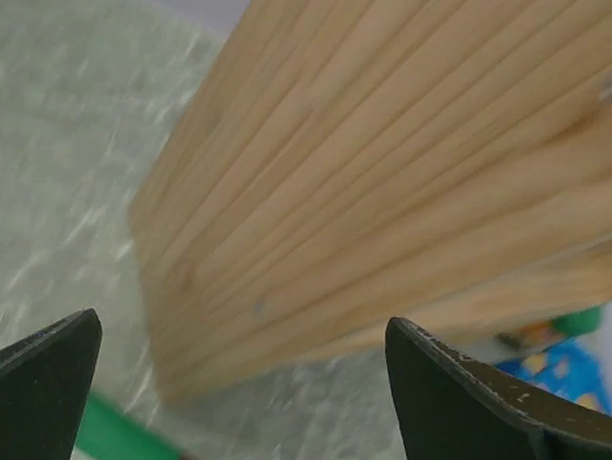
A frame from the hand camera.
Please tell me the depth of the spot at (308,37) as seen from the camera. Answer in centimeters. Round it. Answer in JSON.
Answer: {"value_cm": 26}
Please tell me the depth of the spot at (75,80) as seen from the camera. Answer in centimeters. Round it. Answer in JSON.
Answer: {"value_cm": 54}
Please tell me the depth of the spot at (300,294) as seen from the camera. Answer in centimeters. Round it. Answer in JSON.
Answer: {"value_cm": 27}
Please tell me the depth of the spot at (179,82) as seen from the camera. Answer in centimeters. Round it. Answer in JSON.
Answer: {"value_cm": 61}
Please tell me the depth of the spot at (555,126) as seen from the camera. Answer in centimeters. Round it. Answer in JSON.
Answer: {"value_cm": 16}
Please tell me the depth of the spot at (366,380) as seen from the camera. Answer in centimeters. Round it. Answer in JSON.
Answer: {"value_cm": 59}
